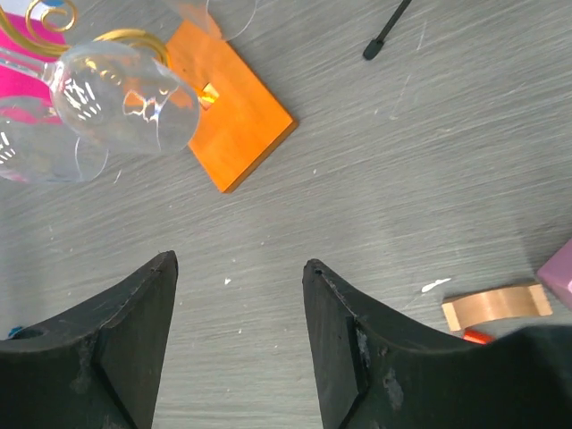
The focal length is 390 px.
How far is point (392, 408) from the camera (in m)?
0.06
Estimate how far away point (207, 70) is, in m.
0.47
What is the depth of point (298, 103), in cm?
43.6
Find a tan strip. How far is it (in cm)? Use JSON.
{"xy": [512, 301], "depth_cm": 32.0}
